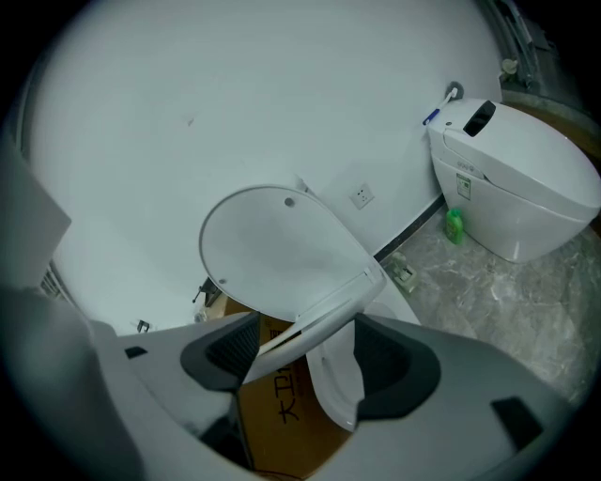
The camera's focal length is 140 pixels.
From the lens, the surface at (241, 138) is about thirty-four centimetres away.
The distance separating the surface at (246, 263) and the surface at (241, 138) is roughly thirty-six centimetres.
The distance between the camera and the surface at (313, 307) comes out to forty-five centimetres.
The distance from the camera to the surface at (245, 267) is thirty-three centimetres.
